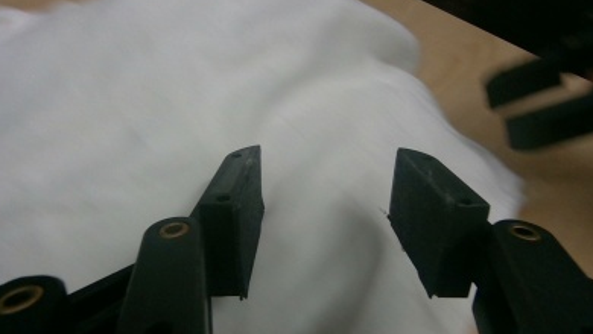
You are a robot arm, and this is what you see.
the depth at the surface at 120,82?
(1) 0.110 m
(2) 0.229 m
2
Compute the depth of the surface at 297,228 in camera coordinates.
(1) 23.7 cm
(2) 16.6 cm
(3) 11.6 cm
2
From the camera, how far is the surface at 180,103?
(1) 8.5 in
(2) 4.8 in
1
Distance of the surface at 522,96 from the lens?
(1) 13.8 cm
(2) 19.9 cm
2
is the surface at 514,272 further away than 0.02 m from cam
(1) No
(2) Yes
2
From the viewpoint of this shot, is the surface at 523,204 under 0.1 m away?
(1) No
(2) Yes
1
